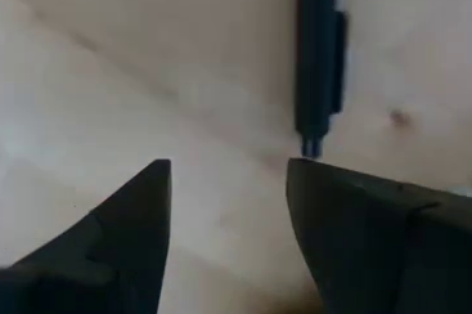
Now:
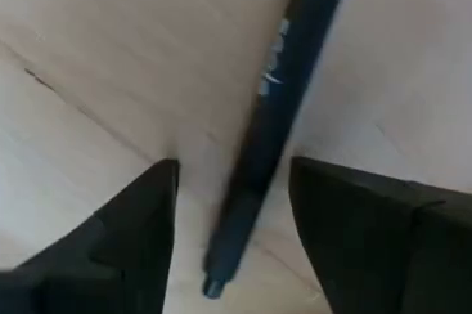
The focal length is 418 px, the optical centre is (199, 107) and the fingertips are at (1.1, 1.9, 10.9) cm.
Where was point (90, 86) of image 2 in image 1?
[130, 47]
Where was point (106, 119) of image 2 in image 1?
[146, 75]
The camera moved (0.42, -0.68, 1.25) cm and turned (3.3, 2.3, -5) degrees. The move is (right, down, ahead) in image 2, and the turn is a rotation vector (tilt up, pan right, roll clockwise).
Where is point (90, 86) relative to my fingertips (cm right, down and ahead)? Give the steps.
Same point in image 1: (130, 47)
Lens distortion: small
Without the rotation = (130, 47) rotated by (-3.3, -2.3, 5) degrees = (118, 65)
Shift in x = 118 - 90 = 28 px
Pixels from centre = 118 - 199 = -81 px
Depth = (focal length × move right - pixels from centre × move ahead) / shift = (418 × 0.42 - (-81) × 1.25) / 28 = (175.56 - (-101.25)) / 28 = 276.81 / 28 = 9.9 cm
Right of the camera = (x - centre x) × depth / focal length = (90 - 199) × 9.9 / 418 = -2.6 cm
Down from the camera = (y - centre y) × depth / focal length = (86 - 107) × 9.9 / 418 = -0.5 cm
From the fingertips = (right, down, depth) - fingertips = (-2.6, -0.5, 9.9) - (1.1, 1.9, 10.9) = (-3.7, -2.4, -1.0) cm
Would the fingertips close on that exact spot? no
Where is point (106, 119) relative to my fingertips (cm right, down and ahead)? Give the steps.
Same point in image 1: (146, 75)
Lens distortion: small
Without the rotation = (146, 75) rotated by (-3.3, -2.3, 5) degrees = (131, 94)
Shift in x = 131 - 106 = 25 px
Pixels from centre = 131 - 199 = -68 px
Depth = (focal length × move right - pixels from centre × move ahead) / shift = (418 × 0.42 - (-68) × 1.25) / 25 = (175.56 - (-85)) / 25 = 260.56 / 25 = 10.4 cm
Right of the camera = (x - centre x) × depth / focal length = (106 - 199) × 10.4 / 418 = -2.3 cm
Down from the camera = (y - centre y) × depth / focal length = (119 - 107) × 10.4 / 418 = 0.3 cm
From the fingertips = (right, down, depth) - fingertips = (-2.3, 0.3, 10.4) - (1.1, 1.9, 10.9) = (-3.4, -1.6, -0.5) cm
Would the fingertips close on that exact spot? maybe
